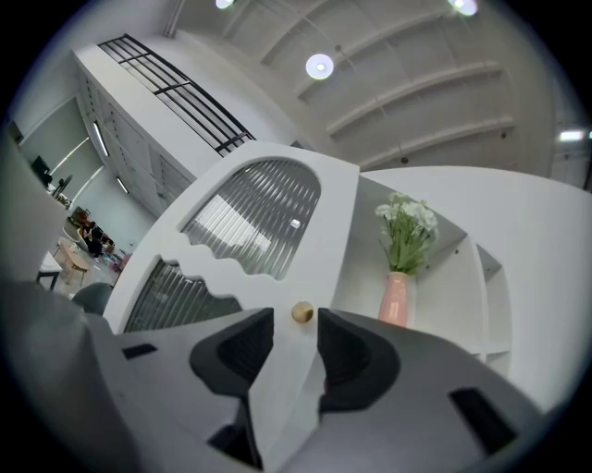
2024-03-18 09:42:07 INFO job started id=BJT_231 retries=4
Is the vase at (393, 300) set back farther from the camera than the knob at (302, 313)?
yes
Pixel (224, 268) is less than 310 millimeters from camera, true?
yes
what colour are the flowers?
white
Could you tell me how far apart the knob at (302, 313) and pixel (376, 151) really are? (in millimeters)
5173 millimeters
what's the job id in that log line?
BJT_231
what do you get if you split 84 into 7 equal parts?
each part is 12.
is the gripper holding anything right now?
no, its jaws are open and there's nothing clamped between them.
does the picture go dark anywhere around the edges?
yes, the corners are black because of the round fisheye view.
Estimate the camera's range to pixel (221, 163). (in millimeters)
260 millimeters
